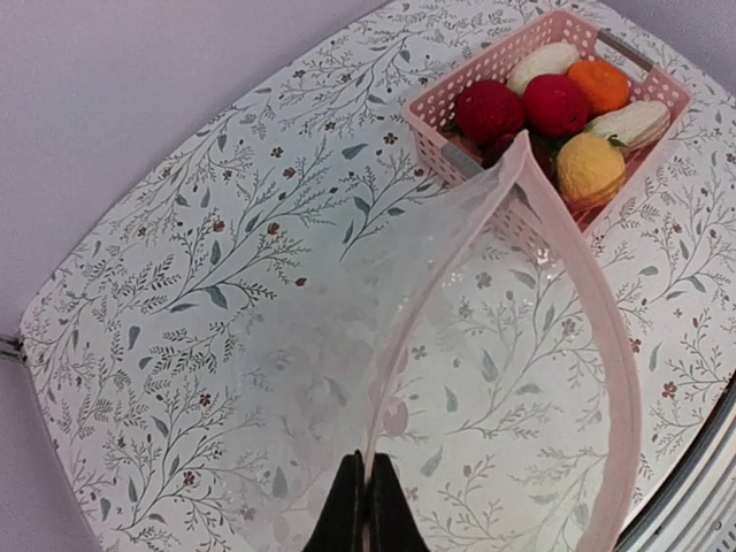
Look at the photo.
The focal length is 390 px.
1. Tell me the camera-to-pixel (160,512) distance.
34.1 centimeters.
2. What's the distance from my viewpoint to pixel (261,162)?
46.9 centimeters.
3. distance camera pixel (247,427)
36.0 centimeters.
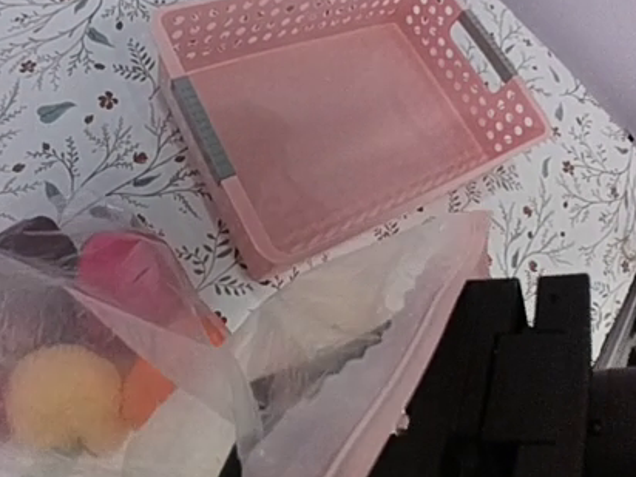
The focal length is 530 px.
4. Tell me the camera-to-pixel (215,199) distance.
39.2 centimeters.
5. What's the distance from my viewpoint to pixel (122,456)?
29.5 centimeters.
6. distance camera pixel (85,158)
37.4 centimeters.
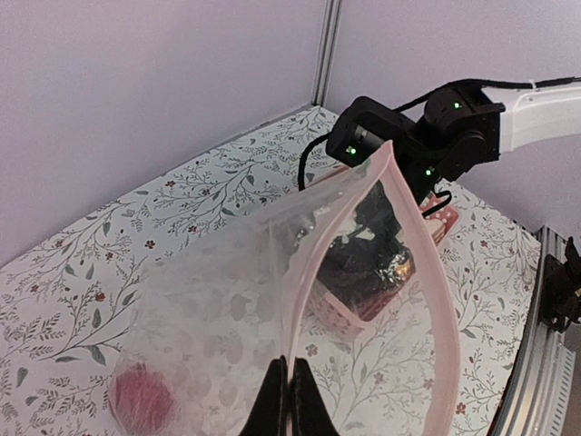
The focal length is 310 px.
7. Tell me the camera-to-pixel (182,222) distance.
49.7 centimeters.
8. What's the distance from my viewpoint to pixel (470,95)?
25.2 centimeters.
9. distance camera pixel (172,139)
57.5 centimeters.
